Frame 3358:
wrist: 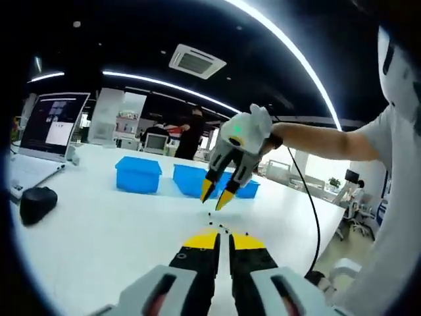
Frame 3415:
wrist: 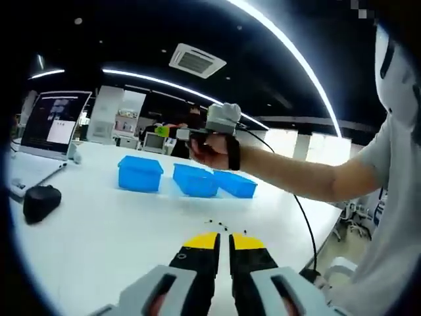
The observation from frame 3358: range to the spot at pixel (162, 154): 264.5 centimetres.
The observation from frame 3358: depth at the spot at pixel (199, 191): 37.1 centimetres.
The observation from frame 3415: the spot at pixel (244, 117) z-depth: 461.7 centimetres.
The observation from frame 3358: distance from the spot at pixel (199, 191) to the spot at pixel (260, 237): 20.5 centimetres.
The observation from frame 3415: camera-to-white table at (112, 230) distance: 13.3 centimetres.
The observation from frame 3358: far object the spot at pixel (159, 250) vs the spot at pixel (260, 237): The spot at pixel (260, 237).
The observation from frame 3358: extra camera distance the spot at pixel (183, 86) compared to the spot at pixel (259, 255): 327.7 centimetres.
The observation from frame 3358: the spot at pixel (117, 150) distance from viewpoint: 77.1 centimetres.
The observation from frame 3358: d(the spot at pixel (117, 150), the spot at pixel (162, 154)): 193.6 centimetres.
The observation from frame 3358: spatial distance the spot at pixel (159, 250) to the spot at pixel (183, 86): 418.8 centimetres.
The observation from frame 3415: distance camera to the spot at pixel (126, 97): 290.4 centimetres.
